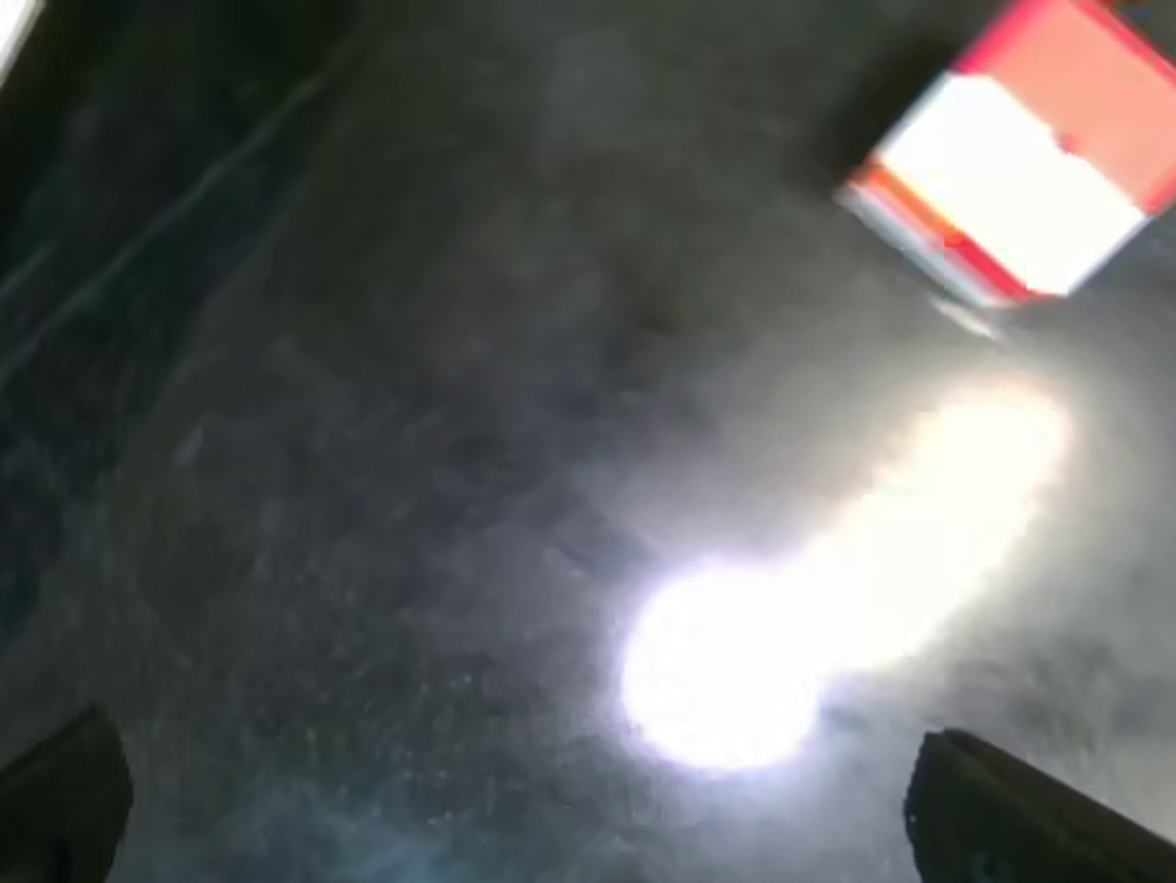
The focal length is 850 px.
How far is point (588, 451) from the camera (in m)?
0.262
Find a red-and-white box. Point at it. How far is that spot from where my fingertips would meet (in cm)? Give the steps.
Where the fingertips would meet: pixel (531, 730), depth ~ 9.9 cm
Red-and-white box: pixel (1035, 155), depth ~ 19.3 cm
Forward = object depth - fingertip depth = 19.3 - 9.9 = 9.4 cm
Right of the fingertips ~ 11.7 cm
Down from the fingertips ~ -10.3 cm
Straight-line distance = sqrt(forward**2 + right**2 + down**2) = sqrt(9.4**2 + 11.7**2 + (-10.3)**2) = 18.2 cm
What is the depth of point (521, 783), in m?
0.280
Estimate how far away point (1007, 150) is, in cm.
19.4
